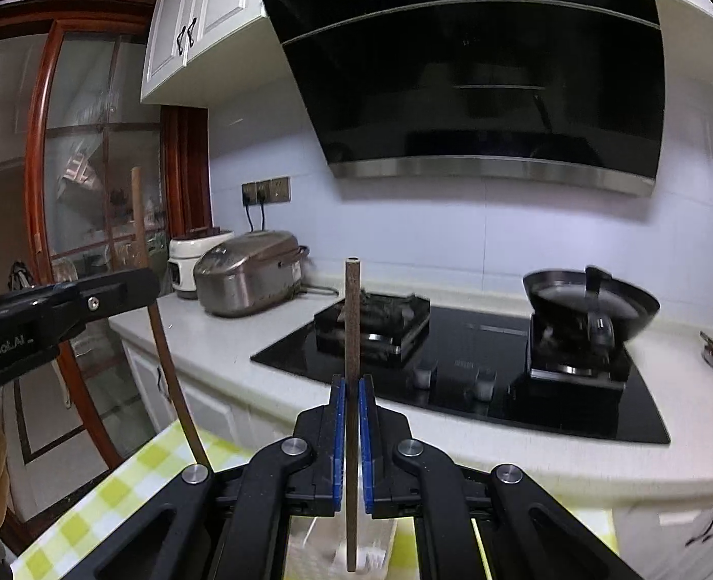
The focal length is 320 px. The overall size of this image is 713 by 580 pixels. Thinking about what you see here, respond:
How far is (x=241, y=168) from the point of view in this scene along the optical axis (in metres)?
1.185

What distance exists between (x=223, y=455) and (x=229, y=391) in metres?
0.134

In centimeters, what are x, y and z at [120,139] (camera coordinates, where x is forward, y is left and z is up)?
(96.3, 100.6, 67.1)

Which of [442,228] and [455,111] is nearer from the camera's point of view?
[455,111]

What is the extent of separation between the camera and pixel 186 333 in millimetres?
768

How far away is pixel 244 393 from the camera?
0.532m

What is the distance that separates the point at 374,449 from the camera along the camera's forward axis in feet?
0.256

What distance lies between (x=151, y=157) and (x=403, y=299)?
1284 mm

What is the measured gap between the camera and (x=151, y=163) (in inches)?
44.81

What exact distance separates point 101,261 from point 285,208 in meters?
0.827

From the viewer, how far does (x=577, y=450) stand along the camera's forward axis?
308 mm

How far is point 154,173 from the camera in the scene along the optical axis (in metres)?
1.167

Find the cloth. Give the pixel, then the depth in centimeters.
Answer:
(109, 493), 32.3 centimeters

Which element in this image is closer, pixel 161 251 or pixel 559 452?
pixel 559 452

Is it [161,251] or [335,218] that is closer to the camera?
[335,218]

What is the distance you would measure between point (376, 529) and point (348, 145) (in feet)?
2.768

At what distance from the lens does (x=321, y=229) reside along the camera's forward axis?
3.531 ft

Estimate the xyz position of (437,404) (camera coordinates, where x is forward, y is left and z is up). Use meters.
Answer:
(0.448, -0.125, -0.173)
